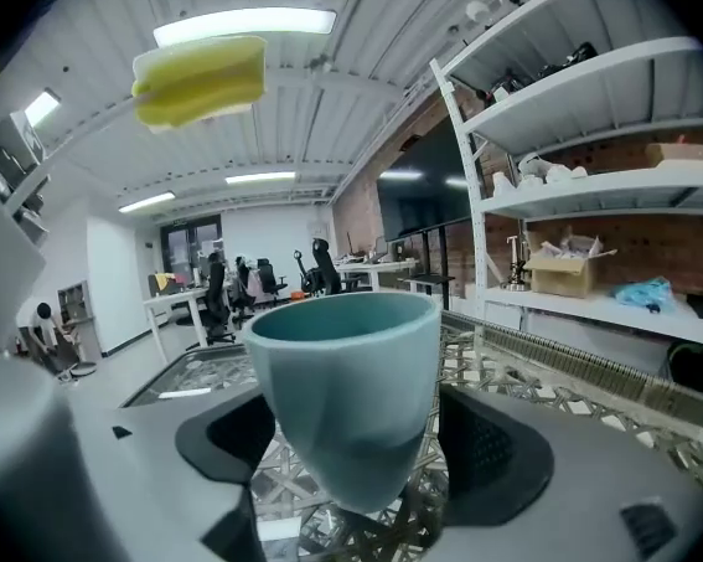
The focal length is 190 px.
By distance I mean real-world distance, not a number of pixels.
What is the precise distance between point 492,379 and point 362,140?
3.627 m

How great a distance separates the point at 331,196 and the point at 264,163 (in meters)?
2.080

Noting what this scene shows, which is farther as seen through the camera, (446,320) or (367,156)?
(367,156)

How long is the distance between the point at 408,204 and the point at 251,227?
13.861ft

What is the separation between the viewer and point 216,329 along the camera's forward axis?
2027mm

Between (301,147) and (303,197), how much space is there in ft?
6.049

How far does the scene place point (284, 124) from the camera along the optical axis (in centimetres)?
213.8

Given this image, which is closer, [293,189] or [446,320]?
[446,320]

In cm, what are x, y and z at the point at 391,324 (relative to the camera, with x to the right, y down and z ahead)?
(1.9, 2.1, 8.9)

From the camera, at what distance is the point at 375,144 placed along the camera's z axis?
240.3 cm

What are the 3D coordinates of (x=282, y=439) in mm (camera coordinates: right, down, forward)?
(-70, 157, 143)

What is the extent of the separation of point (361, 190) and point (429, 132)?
2.290m

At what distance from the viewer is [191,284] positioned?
2199mm

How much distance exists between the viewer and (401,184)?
1553mm

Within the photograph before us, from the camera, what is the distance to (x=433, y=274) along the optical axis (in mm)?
1519

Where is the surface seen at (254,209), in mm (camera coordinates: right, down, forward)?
(-2470, -1869, 4368)

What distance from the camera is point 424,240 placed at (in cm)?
157.2

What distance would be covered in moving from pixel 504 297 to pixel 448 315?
545 millimetres

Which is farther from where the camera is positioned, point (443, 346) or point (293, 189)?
point (293, 189)

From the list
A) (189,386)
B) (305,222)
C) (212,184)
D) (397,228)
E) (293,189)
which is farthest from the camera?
(305,222)

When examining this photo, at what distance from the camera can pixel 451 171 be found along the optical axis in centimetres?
104.4

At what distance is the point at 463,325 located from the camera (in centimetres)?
34.8

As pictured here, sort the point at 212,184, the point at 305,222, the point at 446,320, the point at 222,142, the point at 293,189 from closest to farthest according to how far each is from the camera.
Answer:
1. the point at 446,320
2. the point at 222,142
3. the point at 212,184
4. the point at 293,189
5. the point at 305,222
